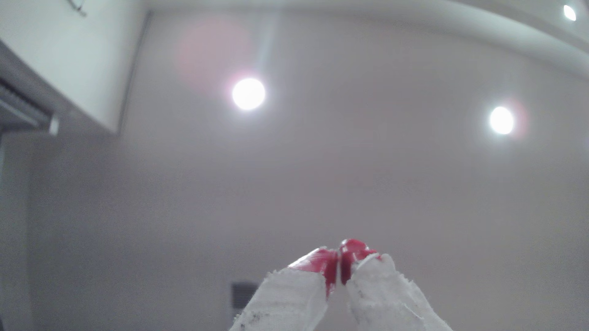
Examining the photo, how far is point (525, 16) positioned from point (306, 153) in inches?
25.78

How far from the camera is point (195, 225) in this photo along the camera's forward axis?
25.50 inches

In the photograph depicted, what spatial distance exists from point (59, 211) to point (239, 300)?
42.5 cm

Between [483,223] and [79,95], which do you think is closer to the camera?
[79,95]

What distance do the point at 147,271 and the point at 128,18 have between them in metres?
0.47

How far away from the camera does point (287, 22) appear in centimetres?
72.2

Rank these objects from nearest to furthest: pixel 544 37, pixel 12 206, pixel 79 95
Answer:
pixel 79 95
pixel 12 206
pixel 544 37

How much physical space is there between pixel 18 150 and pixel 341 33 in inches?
30.24

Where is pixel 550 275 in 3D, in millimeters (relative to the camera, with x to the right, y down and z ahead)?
(580, 246, 695)

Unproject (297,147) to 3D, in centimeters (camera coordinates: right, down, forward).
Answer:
(-2.1, -4.7, 68.6)

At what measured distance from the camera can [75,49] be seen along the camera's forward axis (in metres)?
0.41

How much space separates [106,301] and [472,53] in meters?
0.95

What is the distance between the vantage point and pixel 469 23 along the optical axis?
0.74m

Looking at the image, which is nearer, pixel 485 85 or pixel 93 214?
pixel 93 214

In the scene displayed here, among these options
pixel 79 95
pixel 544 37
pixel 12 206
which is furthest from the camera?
pixel 544 37

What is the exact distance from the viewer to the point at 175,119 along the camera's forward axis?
0.67 metres

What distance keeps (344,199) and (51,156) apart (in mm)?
628

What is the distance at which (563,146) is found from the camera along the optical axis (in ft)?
2.46

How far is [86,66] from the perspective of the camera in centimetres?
45.5

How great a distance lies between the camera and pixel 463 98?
0.73 meters

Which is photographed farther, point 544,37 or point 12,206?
point 544,37

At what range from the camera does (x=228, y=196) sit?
66.1 centimetres

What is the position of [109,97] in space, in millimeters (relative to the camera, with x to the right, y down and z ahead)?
(-343, -131, 554)
